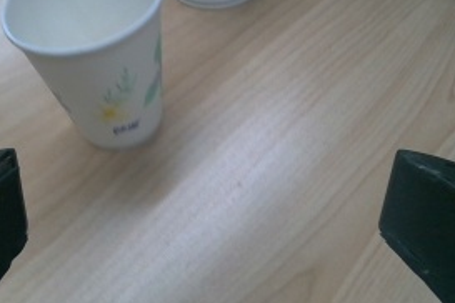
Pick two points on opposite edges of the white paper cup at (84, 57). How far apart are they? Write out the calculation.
Physical size: about 5.7 cm
Opposite edges: (27, 57), (160, 57)
Apparent size = 160 - 27 = 133 px
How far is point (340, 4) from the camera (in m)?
0.264
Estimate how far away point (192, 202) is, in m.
0.187
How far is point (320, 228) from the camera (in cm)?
17.4
